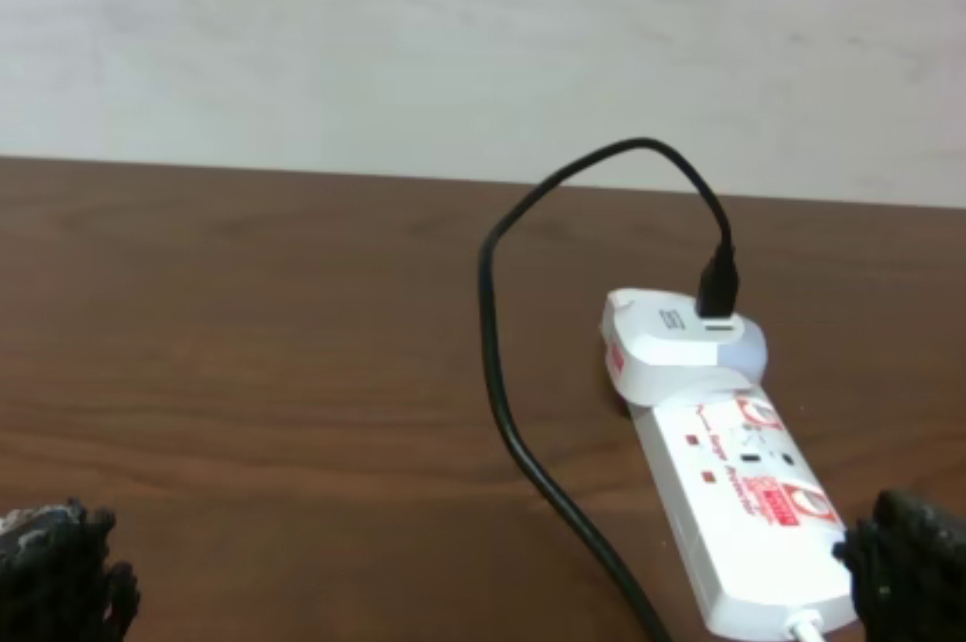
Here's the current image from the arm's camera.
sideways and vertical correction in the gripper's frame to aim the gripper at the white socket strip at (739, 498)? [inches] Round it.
Right: 4 in / down: 5 in
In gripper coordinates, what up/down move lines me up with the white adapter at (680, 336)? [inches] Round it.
Down: 3 in
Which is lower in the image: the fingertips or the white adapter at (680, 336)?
The fingertips
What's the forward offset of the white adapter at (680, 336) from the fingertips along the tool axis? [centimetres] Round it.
23 cm
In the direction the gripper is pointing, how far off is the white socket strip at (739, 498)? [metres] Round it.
0.17 m
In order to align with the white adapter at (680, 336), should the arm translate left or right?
Right
